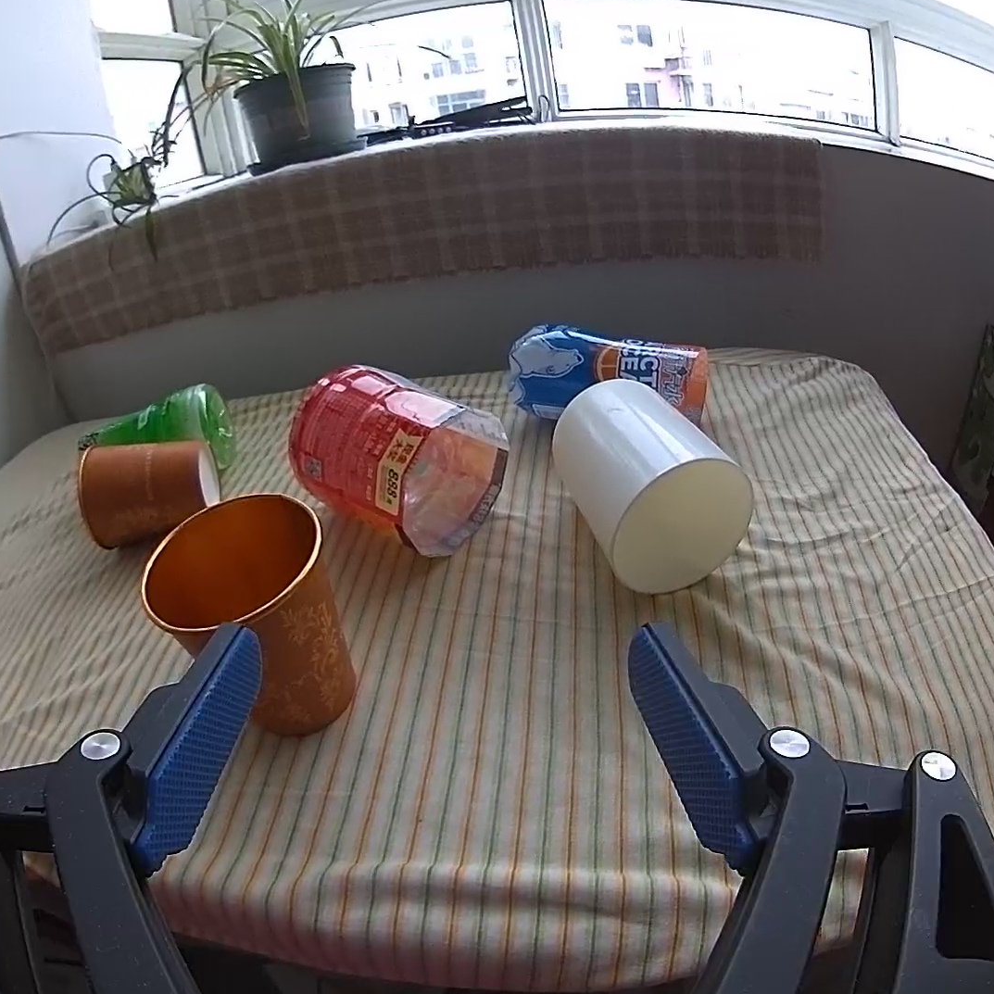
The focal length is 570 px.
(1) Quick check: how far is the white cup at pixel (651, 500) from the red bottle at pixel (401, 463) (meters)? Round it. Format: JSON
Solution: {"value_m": 0.11}
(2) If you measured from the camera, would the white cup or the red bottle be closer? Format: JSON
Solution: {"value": "white cup"}
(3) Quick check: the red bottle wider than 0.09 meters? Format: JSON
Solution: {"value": false}
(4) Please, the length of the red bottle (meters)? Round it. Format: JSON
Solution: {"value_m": 0.12}
